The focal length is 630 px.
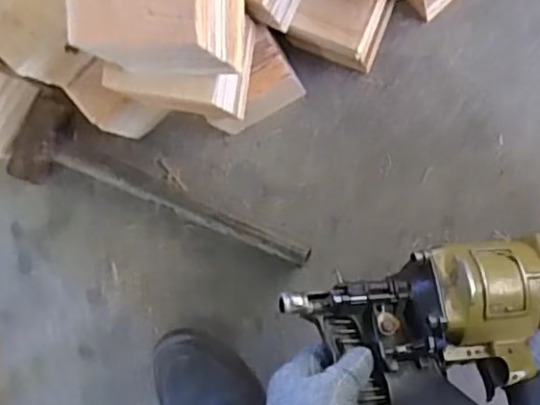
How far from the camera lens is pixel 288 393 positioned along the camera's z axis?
0.437 meters

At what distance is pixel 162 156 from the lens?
0.744m

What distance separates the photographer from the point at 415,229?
2.173 ft

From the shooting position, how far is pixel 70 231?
30.62 inches

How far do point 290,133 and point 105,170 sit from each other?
19.7cm

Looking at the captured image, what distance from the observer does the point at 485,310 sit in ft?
1.618

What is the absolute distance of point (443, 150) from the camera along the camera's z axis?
0.664m

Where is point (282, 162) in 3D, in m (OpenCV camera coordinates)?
(0.019, -0.042, 0.711)

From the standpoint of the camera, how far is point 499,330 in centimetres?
49.6

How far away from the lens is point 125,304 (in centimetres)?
74.9

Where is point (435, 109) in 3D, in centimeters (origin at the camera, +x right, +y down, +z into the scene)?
(17.9, -10.0, 66.8)

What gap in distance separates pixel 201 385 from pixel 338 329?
0.698ft

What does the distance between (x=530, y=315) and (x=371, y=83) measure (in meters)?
0.308

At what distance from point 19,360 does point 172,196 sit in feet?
0.852

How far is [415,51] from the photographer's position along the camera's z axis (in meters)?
0.677

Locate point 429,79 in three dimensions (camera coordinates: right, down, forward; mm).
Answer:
(172, -132, 672)
